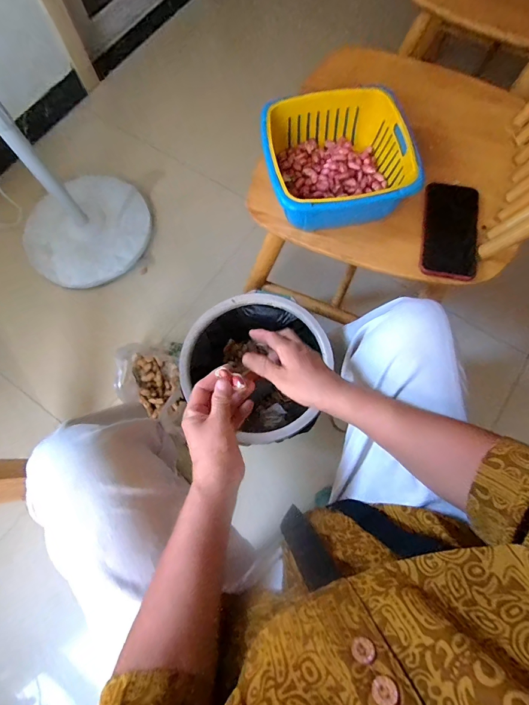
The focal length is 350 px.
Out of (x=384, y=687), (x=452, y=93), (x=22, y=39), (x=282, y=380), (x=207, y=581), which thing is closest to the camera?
(x=384, y=687)

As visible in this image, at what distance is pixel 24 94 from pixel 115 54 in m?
0.64

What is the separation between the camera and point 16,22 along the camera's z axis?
1.01m

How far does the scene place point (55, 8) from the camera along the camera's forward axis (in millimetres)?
1047

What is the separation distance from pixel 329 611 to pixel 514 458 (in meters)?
0.22

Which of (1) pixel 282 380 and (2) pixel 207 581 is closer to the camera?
(2) pixel 207 581

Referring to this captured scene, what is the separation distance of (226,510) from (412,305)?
31.6 cm

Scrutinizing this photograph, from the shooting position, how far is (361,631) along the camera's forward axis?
0.20 metres

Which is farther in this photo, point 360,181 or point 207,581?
point 360,181

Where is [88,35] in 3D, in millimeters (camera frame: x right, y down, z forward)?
(-702, -1267, 1409)

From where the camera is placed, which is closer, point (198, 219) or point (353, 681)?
point (353, 681)

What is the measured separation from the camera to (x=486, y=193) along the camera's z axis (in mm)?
542

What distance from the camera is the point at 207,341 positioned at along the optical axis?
664 mm

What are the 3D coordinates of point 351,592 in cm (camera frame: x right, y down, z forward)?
(5.6, 15.3, 22.5)

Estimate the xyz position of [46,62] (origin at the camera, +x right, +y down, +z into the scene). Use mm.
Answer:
(-677, -899, 1094)

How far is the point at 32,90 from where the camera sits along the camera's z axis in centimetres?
109.6

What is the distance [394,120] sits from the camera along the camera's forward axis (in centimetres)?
50.8

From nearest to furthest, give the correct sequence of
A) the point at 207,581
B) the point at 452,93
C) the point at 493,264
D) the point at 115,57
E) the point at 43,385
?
the point at 207,581 < the point at 493,264 < the point at 452,93 < the point at 43,385 < the point at 115,57

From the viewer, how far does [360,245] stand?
52.4 cm

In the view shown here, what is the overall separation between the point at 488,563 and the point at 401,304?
288mm

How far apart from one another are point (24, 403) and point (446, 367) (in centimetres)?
96.1

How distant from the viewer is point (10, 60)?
1030mm

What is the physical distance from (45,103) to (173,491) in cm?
134.3
